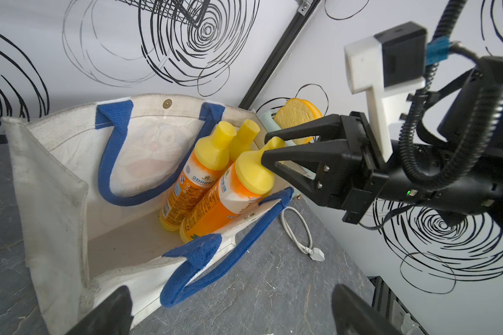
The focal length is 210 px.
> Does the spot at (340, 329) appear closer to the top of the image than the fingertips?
no
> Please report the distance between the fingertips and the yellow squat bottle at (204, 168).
0.220 m
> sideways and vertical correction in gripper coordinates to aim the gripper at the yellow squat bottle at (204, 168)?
0.038 m left, 0.046 m down
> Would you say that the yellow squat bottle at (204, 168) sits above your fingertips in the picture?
yes
